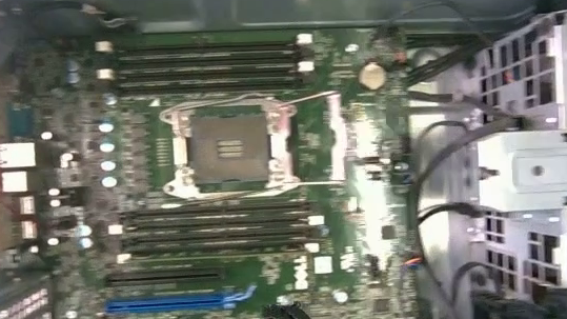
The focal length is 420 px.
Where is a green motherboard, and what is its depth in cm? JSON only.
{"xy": [348, 208], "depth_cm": 32.6}
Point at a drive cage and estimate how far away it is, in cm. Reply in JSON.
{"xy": [538, 176], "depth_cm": 25.1}
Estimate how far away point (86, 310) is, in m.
0.319
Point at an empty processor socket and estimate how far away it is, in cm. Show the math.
Location: (229, 144)
Edges: (173, 151), (287, 146)
Apparent span = √((287 − 173)² + (151 − 146)²) = 114 px
True span ≈ 8.8 cm
Depth = focal length × true span / apparent span = 420 × 8.8 / 114 = 32.4 cm
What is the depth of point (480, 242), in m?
0.344
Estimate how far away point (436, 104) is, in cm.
34.5
